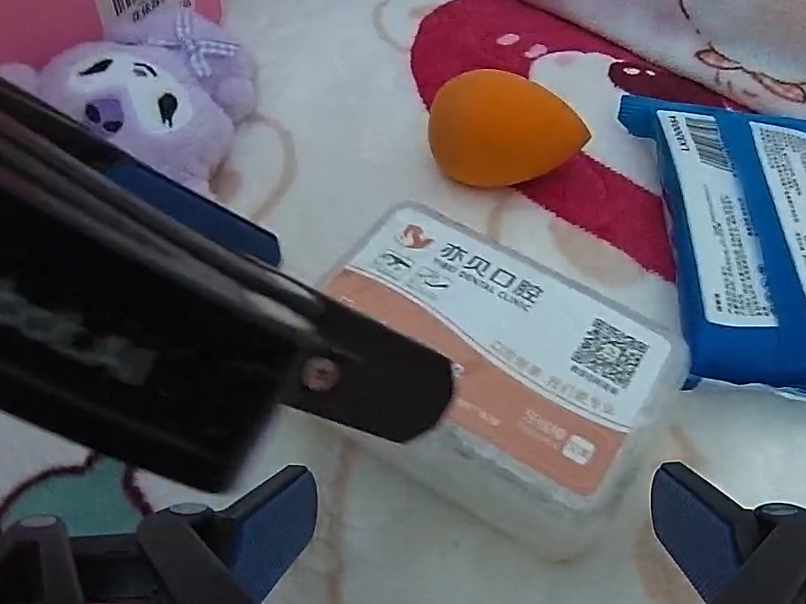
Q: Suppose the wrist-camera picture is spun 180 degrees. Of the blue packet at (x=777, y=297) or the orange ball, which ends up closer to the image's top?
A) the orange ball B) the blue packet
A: B
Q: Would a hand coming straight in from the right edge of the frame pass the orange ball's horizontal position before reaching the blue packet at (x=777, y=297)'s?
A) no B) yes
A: A
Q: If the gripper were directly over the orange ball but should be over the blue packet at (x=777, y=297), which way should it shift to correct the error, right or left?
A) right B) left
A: A
